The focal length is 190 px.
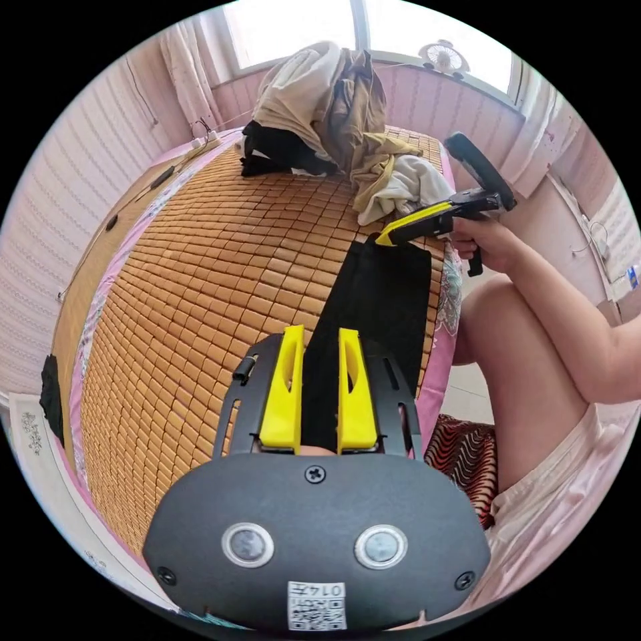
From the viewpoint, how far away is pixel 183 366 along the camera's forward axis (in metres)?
0.223

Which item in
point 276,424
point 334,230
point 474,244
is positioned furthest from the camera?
point 334,230

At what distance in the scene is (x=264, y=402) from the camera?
7.3cm

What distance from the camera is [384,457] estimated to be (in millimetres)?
50

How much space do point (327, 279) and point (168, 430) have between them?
321mm

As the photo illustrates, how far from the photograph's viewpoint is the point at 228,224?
0.297 metres

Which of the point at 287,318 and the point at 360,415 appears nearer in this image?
the point at 360,415

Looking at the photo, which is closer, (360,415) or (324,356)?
(360,415)

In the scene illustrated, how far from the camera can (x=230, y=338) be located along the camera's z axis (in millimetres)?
229

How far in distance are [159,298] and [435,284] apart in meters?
0.462

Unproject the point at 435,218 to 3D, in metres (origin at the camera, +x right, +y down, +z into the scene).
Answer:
(0.126, -0.124, 0.169)

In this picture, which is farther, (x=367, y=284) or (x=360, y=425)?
(x=367, y=284)

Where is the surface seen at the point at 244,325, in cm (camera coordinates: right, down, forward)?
(-10.4, -0.4, 23.2)

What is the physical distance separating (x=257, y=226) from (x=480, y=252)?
346 millimetres

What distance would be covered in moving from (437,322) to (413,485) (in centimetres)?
22.6

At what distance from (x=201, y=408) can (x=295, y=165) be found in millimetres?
470

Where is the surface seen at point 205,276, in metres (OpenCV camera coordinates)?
(-0.194, -0.085, 0.265)

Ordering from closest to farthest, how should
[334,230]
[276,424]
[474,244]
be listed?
[276,424], [474,244], [334,230]

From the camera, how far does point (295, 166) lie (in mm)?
307

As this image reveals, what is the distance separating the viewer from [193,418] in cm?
19.9

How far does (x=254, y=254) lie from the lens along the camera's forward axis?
0.267 m

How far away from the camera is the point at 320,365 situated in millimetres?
210

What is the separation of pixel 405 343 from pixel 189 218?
0.510 meters
